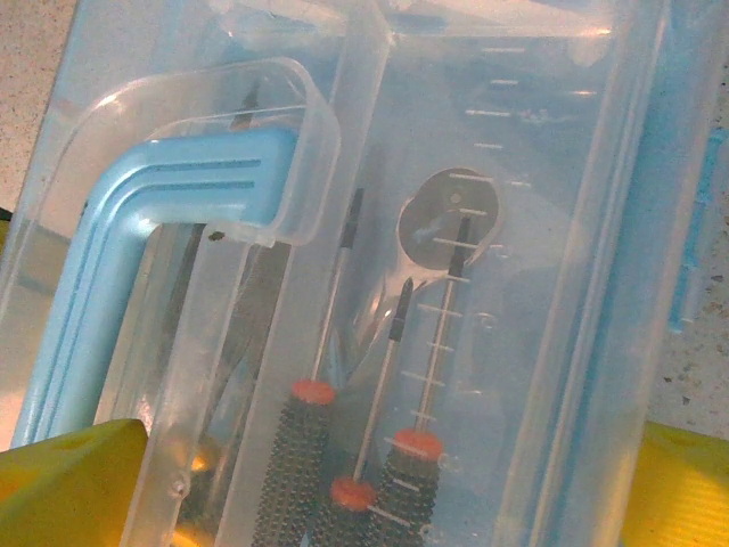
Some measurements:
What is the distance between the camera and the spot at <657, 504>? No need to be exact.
~8 centimetres.
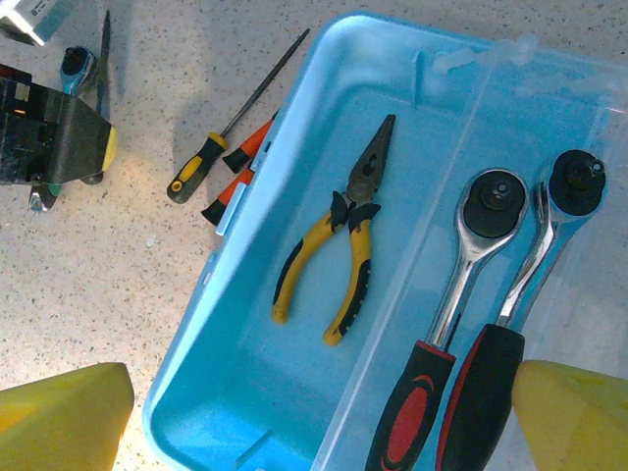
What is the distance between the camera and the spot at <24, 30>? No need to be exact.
~22 centimetres.
